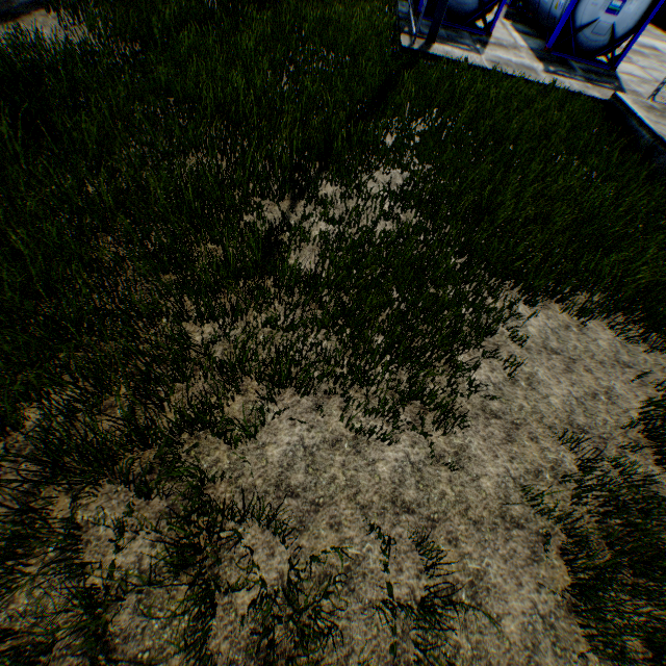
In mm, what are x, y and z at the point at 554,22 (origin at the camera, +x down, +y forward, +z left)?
(-11930, 12789, -8493)

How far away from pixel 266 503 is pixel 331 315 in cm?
192

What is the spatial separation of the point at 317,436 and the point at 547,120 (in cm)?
949

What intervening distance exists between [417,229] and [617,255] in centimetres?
298

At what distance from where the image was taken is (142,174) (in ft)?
13.7

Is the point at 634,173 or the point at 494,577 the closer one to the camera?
the point at 494,577

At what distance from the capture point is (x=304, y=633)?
2076mm

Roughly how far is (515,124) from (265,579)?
379 inches

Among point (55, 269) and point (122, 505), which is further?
point (55, 269)

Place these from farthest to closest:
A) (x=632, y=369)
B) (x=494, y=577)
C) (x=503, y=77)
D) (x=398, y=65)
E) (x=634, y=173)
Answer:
(x=503, y=77) → (x=398, y=65) → (x=634, y=173) → (x=632, y=369) → (x=494, y=577)

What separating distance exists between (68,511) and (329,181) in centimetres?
509

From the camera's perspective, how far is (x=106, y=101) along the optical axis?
200 inches

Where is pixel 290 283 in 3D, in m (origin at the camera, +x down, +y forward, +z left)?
(-0.59, 3.95, 0.50)

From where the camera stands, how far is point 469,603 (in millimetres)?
2543

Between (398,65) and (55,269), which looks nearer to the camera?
(55,269)

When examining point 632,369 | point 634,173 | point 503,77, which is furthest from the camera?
point 503,77

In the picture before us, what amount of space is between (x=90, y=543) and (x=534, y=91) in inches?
525

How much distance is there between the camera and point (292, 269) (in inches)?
156

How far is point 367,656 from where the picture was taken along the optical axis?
7.45 feet

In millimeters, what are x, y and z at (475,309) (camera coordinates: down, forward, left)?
(-301, 4277, -1825)

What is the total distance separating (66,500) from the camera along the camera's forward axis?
2.46m

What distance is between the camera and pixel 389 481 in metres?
2.95

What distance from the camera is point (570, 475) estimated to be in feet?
10.3
